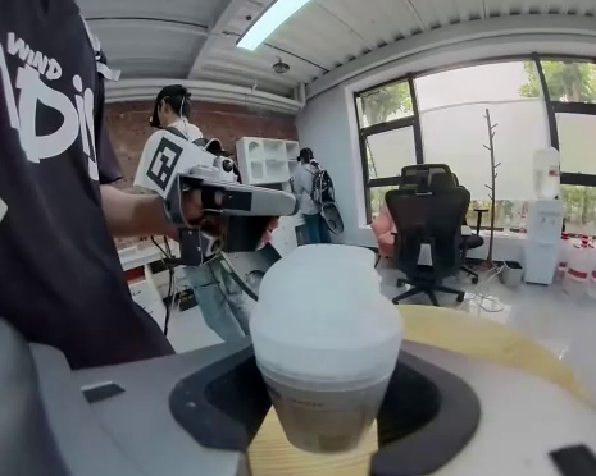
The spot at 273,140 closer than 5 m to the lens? Yes.
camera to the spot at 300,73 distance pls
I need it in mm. About 2588 mm.
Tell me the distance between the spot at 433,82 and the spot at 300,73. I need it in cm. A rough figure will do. About 202 cm.
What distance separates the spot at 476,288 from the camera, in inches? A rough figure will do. About 55 in.
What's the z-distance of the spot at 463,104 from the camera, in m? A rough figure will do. About 1.63 m.
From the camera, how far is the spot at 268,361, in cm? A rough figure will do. About 8 cm.
